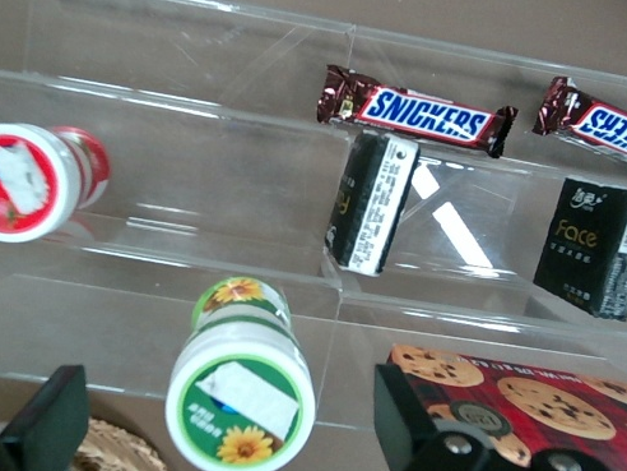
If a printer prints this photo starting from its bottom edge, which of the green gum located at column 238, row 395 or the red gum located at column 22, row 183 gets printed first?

The green gum.

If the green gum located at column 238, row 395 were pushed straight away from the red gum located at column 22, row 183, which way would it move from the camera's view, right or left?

Right.

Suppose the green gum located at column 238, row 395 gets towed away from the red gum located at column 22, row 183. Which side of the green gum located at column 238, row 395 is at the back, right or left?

Left.

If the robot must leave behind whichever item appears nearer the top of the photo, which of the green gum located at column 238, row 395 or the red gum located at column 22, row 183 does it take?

The green gum.

